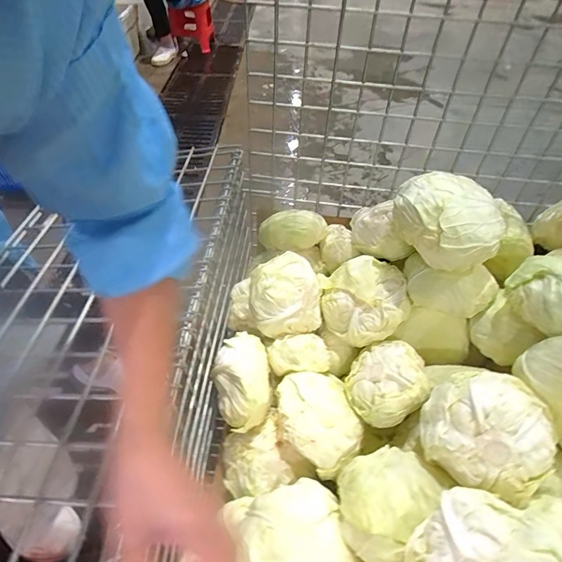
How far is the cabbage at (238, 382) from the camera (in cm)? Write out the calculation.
Endpoints: (233, 336), (252, 428)
Physical size ≈ 17.1 cm
Size in pixels = √((252 − 233)² + (428 − 336)²) = 94 px
Focal length ≈ 380 px
Depth = focal length × physical size / size in pixels = 380 × 17.1 / 94 = 69.1 cm
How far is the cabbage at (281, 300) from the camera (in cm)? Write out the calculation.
Endpoints: (287, 251), (286, 335)
Physical size ≈ 16.5 cm
Size in pixels = √((287 − 286)² + (335 − 251)²) = 84 px
Depth = focal length × physical size / size in pixels = 380 × 16.5 / 84 = 74.6 cm
